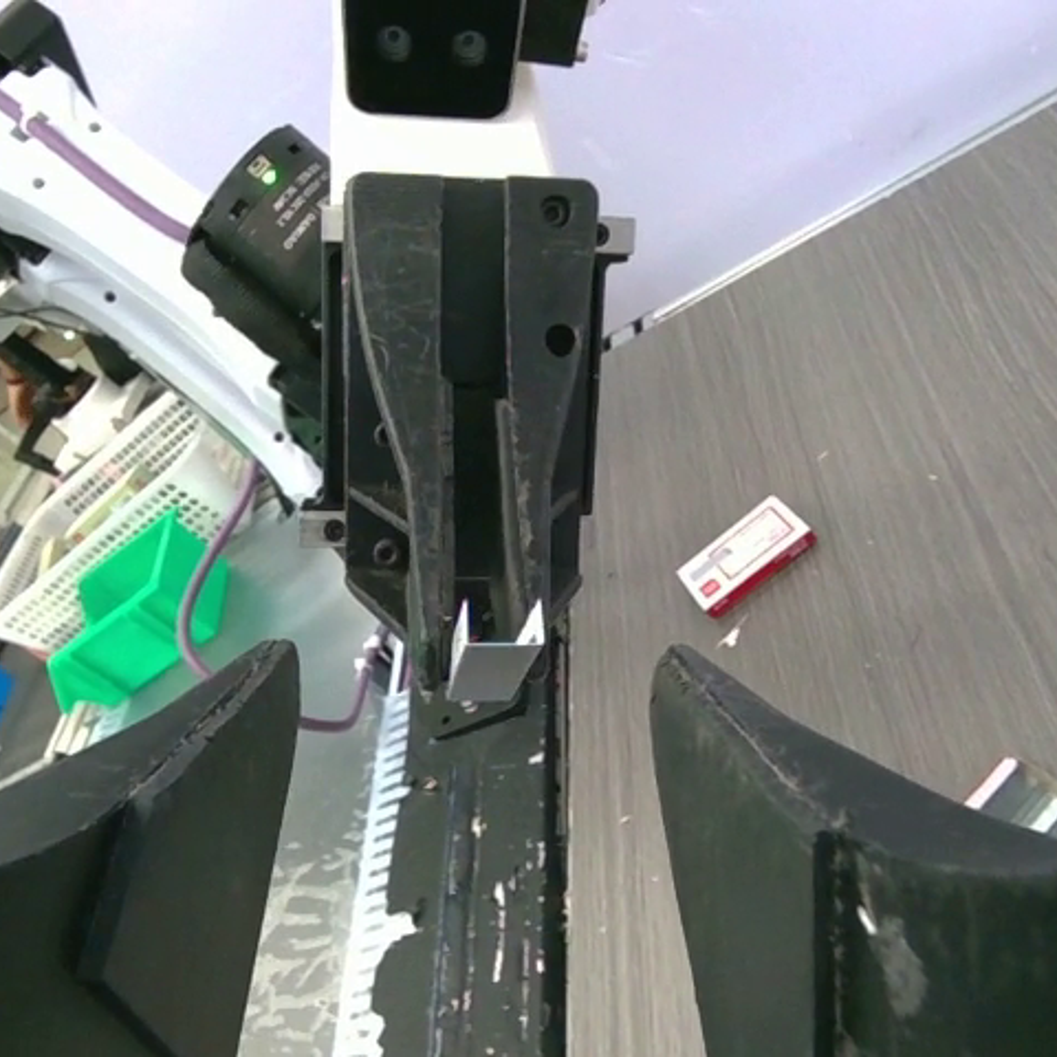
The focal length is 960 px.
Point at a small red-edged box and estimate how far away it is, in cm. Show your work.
Pixel: (763, 545)
Endpoints: (694, 595), (795, 518)
Span in the image = √((795 - 694)² + (595 - 518)²) = 127 px
Real span ≈ 6.6 cm
Depth = focal length × real span / span in the image = 960 × 6.6 / 127 = 49.9 cm
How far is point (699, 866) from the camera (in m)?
0.11
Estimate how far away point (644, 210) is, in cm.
75.5
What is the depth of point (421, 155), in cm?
23.0
